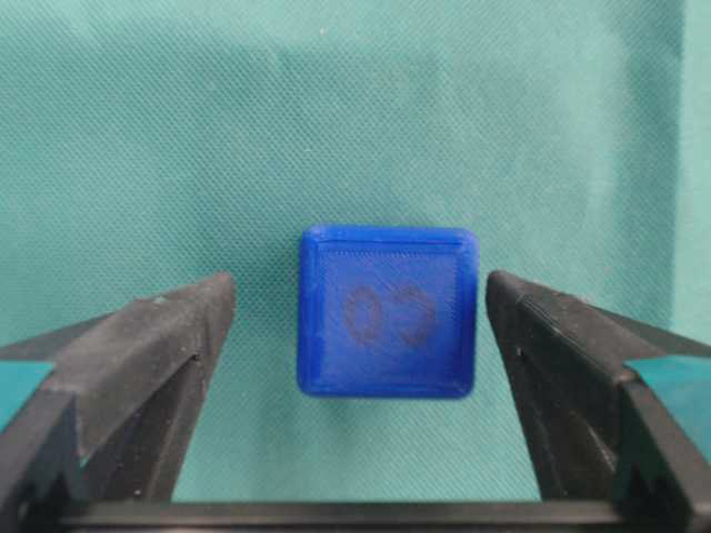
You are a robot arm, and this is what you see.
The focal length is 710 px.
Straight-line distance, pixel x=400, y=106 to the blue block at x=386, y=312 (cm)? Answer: Around 6.9 centimetres
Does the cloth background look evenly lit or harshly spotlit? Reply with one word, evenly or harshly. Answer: Evenly
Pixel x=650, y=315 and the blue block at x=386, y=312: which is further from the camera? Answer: Pixel x=650, y=315
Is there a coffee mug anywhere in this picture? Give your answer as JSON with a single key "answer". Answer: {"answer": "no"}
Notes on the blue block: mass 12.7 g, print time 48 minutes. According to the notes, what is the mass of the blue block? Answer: 12.7 g
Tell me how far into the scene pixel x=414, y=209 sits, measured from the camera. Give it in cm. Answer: Around 19.6 centimetres
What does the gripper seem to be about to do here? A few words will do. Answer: Pick up the blue block
